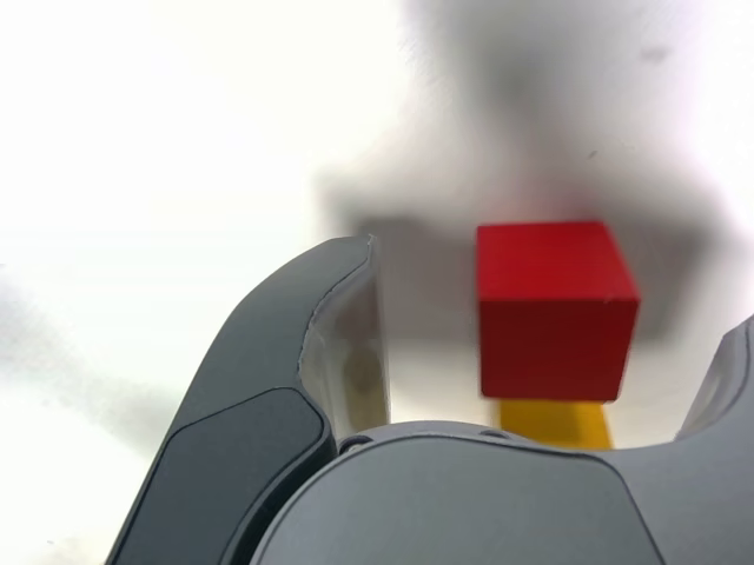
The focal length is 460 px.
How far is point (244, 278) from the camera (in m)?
0.182
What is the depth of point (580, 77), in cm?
12.0
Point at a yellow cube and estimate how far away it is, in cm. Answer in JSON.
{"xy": [554, 421], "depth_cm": 17.4}
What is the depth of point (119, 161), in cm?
16.0
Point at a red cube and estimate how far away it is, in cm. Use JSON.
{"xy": [554, 310], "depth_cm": 11.6}
